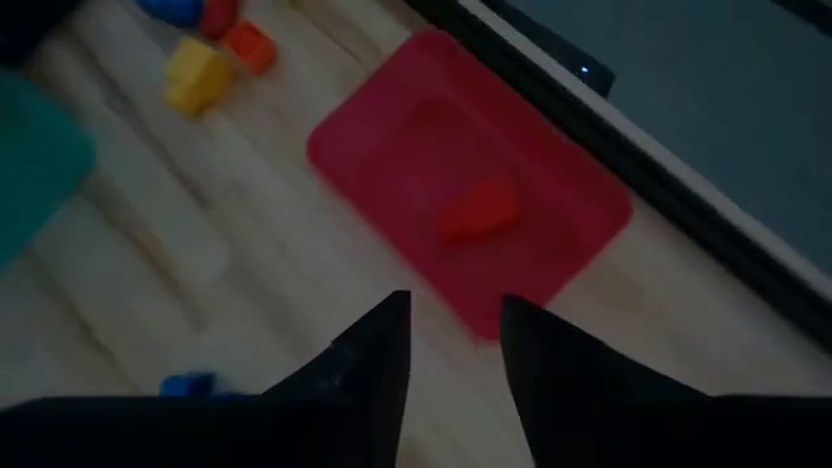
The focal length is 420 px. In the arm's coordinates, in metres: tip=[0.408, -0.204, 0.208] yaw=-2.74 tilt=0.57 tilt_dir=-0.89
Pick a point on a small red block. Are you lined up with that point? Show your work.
Small red block: at (484, 212)
Spot straight below the gripper: (482, 312)
Gap right in the image ≈ 0.004 m
Gap up in the image ≈ 0.067 m
Image right, in the arm's axes = (cos(yaw), sin(yaw)) = (cos(-2.74), sin(-2.74)) = (-0.920, -0.391)
Image up, in the arm's axes = (-sin(yaw), cos(yaw)) = (0.391, -0.920)
Move = gap right × image right + gap up × image up = 0.004 × (-0.920, -0.391) + 0.067 × (0.391, -0.920) = (0.023, -0.063) m
Target = tip + move = (0.408, -0.204) + (0.023, -0.063) = (0.431, -0.267) m
Distance to move = √(0.023² + (-0.063)²) = 0.067 m
Lined up (within 0.02 m)? 0.067 ≥ 0.02, so no
